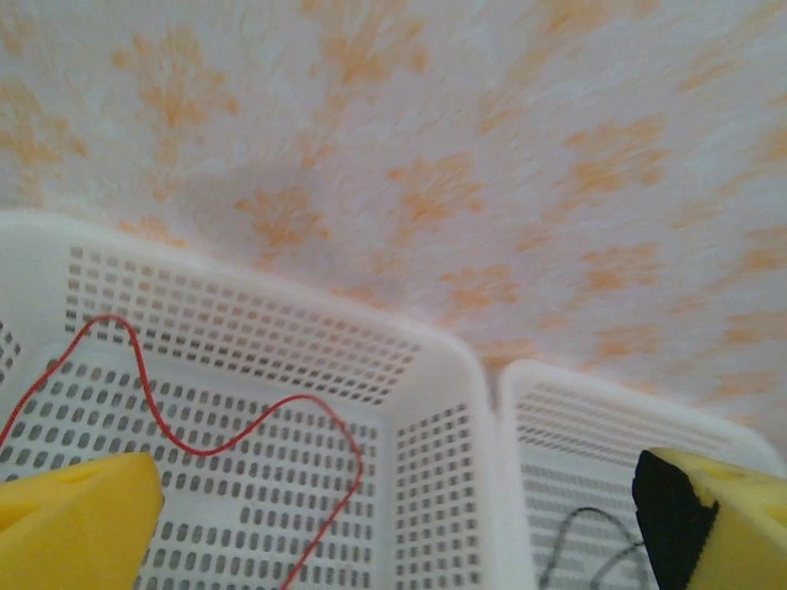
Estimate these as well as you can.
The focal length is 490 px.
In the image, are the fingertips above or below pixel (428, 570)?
In the image, the fingertips are above pixel (428, 570).
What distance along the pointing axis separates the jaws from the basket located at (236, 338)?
Approximately 24.0 centimeters.
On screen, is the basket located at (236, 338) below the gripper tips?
No.
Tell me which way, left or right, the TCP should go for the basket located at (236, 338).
Should be left.
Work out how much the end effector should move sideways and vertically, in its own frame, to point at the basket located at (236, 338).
Go 11.8 centimeters left and 11.4 centimeters down.
